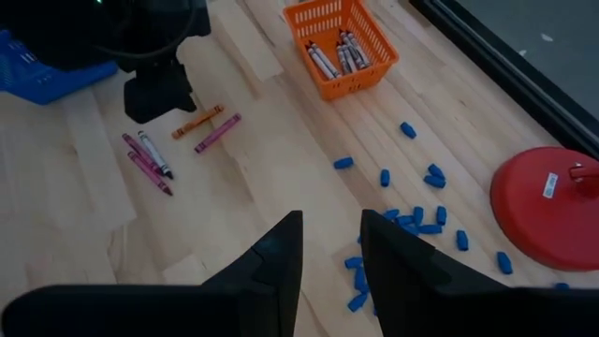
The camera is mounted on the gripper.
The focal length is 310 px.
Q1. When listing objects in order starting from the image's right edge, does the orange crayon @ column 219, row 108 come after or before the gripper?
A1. After.

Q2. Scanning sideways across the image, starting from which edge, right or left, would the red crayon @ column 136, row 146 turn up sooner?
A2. Left.

